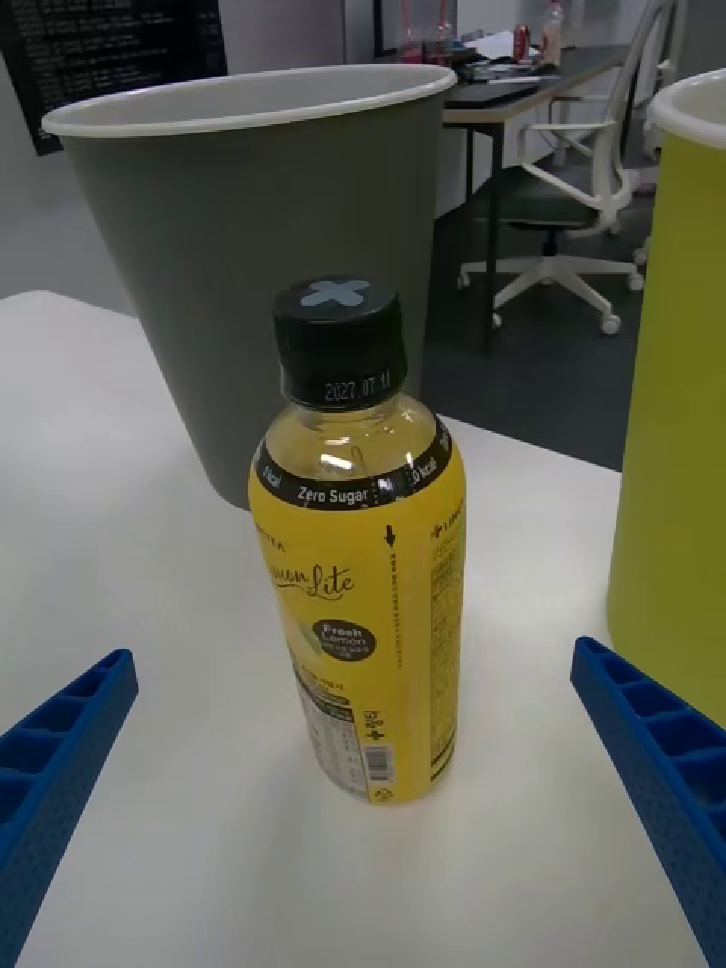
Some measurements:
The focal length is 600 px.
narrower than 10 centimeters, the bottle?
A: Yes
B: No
A
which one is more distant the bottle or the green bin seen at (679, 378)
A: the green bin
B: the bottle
A
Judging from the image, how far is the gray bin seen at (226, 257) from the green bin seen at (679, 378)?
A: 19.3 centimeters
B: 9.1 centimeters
A
